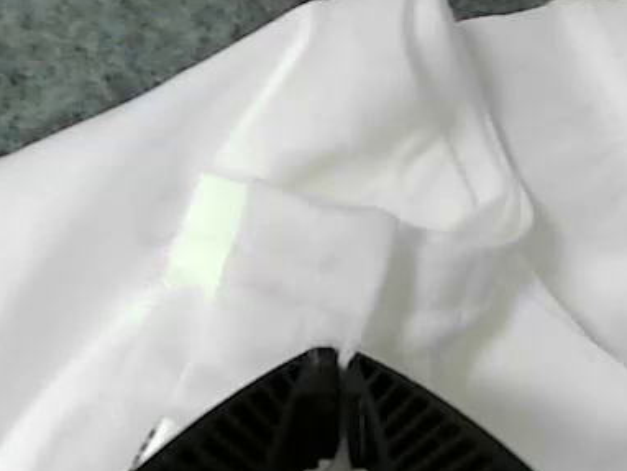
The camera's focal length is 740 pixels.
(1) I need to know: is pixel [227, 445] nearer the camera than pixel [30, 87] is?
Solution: yes
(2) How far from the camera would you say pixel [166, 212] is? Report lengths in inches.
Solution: 6.2 inches
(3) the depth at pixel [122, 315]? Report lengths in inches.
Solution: 6.0 inches
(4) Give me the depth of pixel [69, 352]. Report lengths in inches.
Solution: 6.0 inches
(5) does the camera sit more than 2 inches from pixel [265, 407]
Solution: yes
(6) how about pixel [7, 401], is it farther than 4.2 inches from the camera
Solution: yes
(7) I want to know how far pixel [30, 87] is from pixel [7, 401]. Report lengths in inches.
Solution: 2.7 inches
